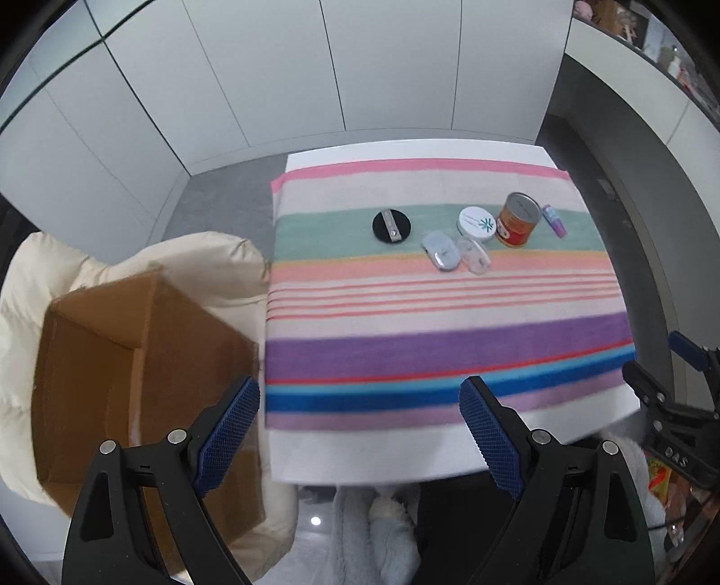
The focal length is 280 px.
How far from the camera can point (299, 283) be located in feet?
1.181

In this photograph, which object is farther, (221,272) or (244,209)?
(244,209)

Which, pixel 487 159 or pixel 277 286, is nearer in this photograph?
pixel 277 286

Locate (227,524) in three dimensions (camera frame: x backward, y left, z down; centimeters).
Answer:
(-20.2, 14.0, 23.8)

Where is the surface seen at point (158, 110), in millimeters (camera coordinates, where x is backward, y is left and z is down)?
(-784, 919, -890)

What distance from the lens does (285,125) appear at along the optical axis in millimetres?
1005

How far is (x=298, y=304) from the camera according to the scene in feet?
1.145

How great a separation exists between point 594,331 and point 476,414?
35.1 cm

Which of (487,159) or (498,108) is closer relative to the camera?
(487,159)

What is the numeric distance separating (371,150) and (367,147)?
0.012 m

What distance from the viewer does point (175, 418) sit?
7.08 inches

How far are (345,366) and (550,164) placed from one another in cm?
54.8

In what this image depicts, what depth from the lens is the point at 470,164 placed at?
0.416m

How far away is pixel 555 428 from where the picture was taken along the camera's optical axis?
25.5cm

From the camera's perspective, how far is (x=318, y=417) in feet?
0.974

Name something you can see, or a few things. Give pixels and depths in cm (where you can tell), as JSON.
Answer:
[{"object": "open cardboard box", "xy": [112, 373]}, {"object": "cream cushioned chair", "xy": [181, 261], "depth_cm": 33.0}]

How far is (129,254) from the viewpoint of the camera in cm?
86.9

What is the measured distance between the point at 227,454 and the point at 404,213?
14.88 inches
